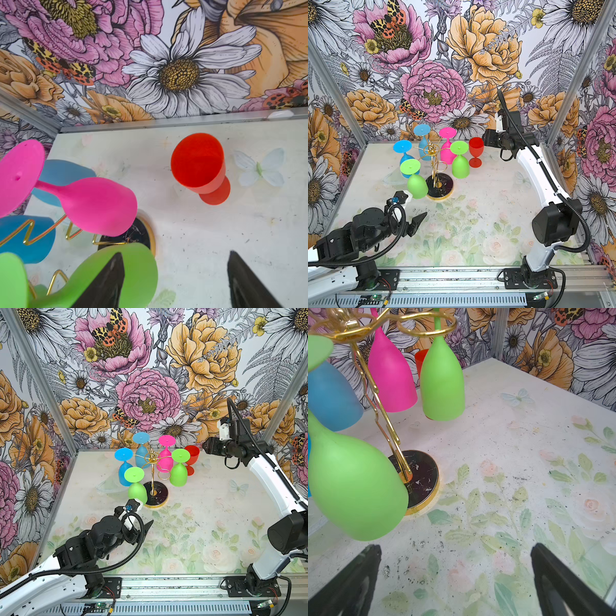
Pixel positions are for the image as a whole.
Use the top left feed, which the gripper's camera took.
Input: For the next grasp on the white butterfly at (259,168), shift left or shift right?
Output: right
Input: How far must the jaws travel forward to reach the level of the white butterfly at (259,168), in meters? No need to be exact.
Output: roughly 0.27 meters
